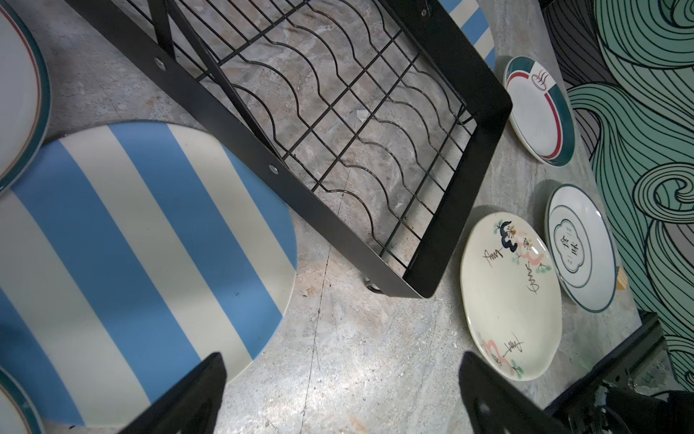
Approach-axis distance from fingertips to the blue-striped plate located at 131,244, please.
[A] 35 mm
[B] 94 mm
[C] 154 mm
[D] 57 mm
B
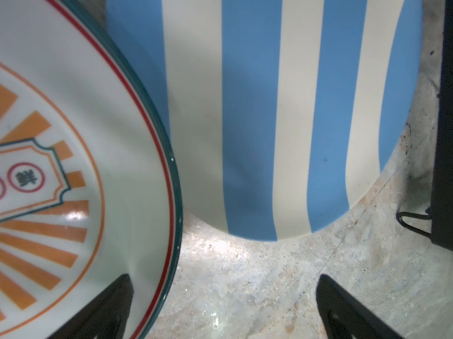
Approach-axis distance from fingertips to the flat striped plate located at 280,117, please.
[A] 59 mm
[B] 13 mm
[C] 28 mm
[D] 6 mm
A
